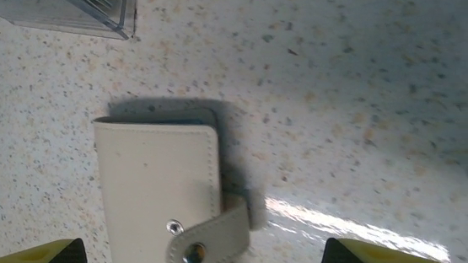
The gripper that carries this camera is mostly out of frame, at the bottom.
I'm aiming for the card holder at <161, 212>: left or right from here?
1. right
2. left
2
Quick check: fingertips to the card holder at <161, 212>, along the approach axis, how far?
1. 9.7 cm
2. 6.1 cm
2
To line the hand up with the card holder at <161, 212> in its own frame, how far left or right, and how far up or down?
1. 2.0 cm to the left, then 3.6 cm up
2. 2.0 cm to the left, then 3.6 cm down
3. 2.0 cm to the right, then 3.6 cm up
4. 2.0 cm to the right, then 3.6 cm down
2
